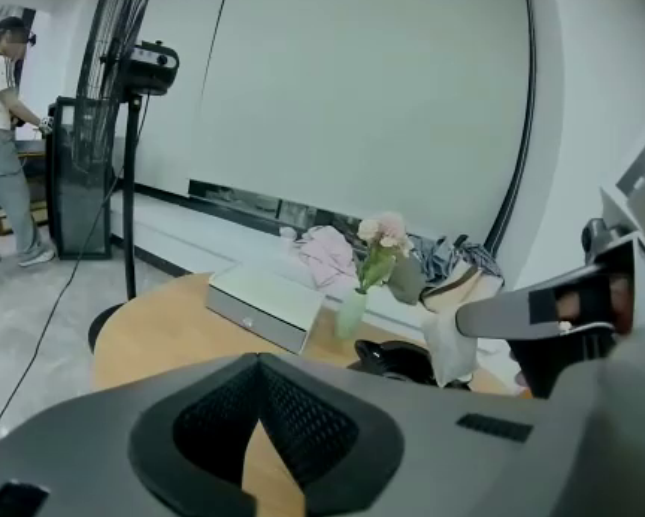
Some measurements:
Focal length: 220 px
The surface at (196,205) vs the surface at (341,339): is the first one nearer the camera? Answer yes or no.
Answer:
No
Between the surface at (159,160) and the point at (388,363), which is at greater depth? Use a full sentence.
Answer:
Checking the surface at (159,160) against the point at (388,363), the farther from the camera turns out to be the surface at (159,160).
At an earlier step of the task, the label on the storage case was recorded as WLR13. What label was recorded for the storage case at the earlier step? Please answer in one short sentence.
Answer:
The label recorded for the storage case was WLR13.
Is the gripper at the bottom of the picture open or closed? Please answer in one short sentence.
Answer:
The gripper's jaws are open at the near end, with a gap between them.
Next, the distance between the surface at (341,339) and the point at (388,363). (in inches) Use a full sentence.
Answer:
The distance of the surface at (341,339) from the point at (388,363) is about 12.7 inches.
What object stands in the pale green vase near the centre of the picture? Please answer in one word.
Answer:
Flowers
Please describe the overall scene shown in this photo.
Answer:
The photo shows an indoor room with a round wooden table holding a white box, a vase of flowers and a black object. Behind the table, cloth items lie on a white ledge below a large pale panel. A person stands at the far left near a tall dark object and a black stand.
